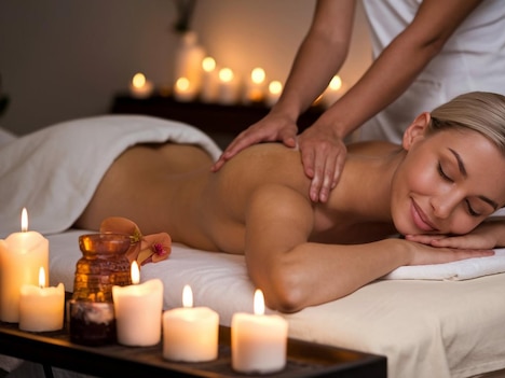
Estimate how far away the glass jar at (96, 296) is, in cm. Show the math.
Edge pixels: (109, 233), (92, 345)
Real size ≈ 18.3 cm
Size in pixels = sqrt((109 - 92)^2 + (345 - 233)^2) = 113 px
Focal length ≈ 1040 px
Distance = focal length * real size / size in pixels = 1040 * 18.3 / 113 = 168.4 cm
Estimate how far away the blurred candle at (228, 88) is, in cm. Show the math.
Edge pixels: (228, 67), (227, 104)
Real size ≈ 17.3 cm
Size in pixels = sqrt((228 - 227)^2 + (104 - 67)^2) = 37 px
Distance = focal length * real size / size in pixels = 1040 * 17.3 / 37 = 486.3 cm
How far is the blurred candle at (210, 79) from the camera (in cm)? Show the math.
Edge pixels: (211, 56), (209, 102)
Real size ≈ 21.7 cm
Size in pixels = sqrt((211 - 209)^2 + (102 - 56)^2) = 46 px
Distance = focal length * real size / size in pixels = 1040 * 21.7 / 46 = 490.6 cm
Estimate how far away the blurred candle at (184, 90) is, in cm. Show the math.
Edge pixels: (184, 76), (184, 101)
Real size ≈ 11.6 cm
Size in pixels = 101 - 76 = 25 px
Distance = focal length * real size / size in pixels = 1040 * 11.6 / 25 = 482.6 cm
